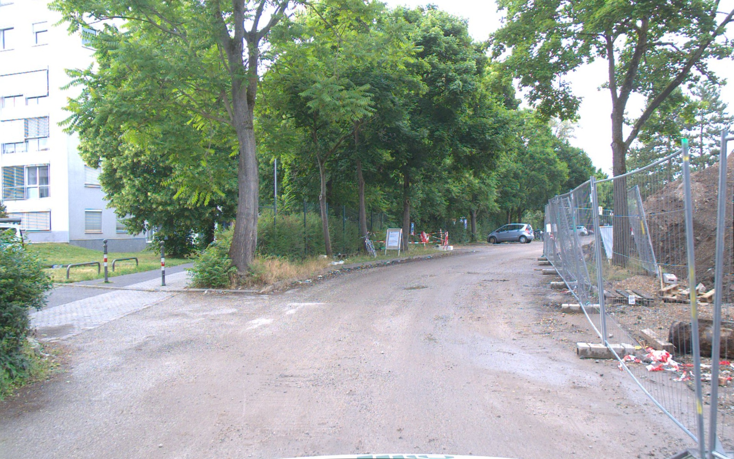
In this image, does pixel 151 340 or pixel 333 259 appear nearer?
pixel 151 340

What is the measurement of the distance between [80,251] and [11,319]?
35062mm

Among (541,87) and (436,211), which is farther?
(436,211)

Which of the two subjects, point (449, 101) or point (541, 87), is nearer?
point (541, 87)

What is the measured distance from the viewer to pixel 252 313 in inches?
430

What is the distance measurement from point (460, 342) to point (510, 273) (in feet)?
32.7

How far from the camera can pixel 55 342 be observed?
27.3ft

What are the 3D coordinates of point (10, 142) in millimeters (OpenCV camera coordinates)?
(-25350, -5566, 43107)

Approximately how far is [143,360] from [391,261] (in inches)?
664

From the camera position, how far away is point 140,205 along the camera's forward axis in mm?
28740

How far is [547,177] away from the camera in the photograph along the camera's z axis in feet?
216

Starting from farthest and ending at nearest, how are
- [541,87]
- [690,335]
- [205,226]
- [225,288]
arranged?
[205,226], [541,87], [225,288], [690,335]

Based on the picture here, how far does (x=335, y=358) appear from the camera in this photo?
7.28 meters

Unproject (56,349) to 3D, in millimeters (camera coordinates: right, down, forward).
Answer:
(-4001, 1493, 7812)

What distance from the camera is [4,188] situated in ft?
143

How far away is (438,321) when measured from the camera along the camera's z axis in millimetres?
9910

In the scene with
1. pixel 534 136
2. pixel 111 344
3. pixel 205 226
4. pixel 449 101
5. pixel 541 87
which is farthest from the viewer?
pixel 534 136

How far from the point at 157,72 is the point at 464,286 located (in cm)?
841

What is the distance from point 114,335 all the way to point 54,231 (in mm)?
37567

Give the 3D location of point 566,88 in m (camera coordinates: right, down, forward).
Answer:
(5.80, -3.90, 18.46)

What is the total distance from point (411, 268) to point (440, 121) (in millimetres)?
8080

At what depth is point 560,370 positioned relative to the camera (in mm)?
6516

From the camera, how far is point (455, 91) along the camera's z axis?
2403 centimetres
